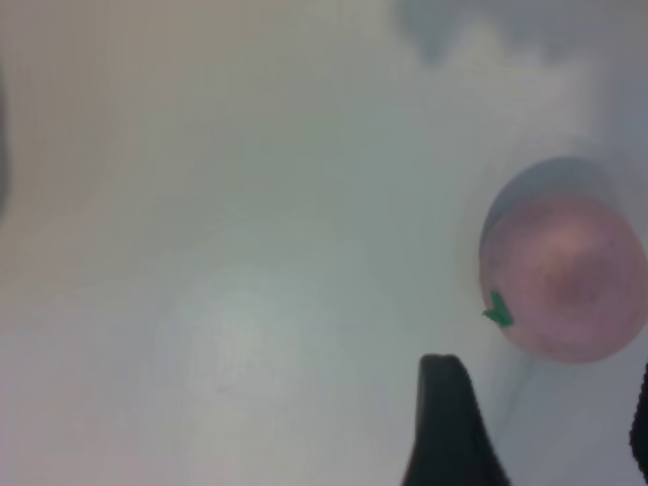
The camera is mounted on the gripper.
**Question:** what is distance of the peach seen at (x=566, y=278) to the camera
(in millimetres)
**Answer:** 206

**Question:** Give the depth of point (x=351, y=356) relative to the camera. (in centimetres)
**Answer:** 25.7

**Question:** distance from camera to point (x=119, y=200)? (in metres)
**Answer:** 0.247

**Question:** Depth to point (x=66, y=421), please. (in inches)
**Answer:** 10.2

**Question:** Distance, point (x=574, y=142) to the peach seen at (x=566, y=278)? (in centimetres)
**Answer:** 7.4

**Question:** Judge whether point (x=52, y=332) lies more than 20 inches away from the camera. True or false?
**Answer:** false

